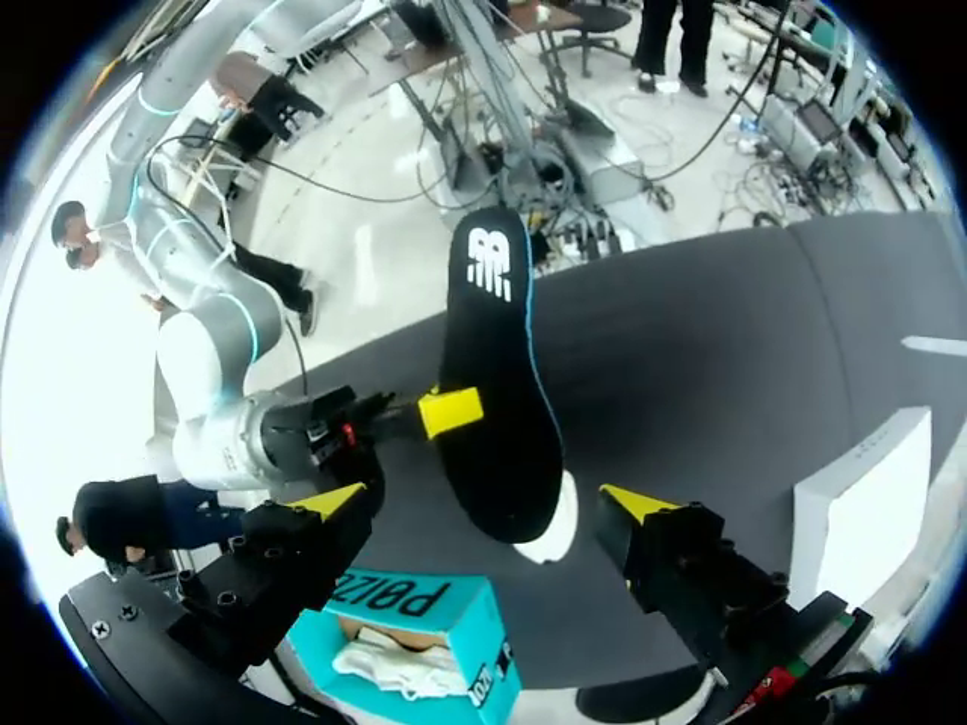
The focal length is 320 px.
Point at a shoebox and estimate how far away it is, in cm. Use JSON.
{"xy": [451, 612], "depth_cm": 32.4}
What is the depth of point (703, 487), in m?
0.342
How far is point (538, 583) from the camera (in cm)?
39.6
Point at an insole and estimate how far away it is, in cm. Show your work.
Pixel: (502, 459)
Opposite edges: (440, 385), (537, 370)
Apparent size = √((537 - 440)² + (385 - 370)²) = 98 px
True size ≈ 6.9 cm
Distance = focal length · true size / apparent size = 320 · 6.9 / 98 = 22.5 cm
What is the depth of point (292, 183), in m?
2.084
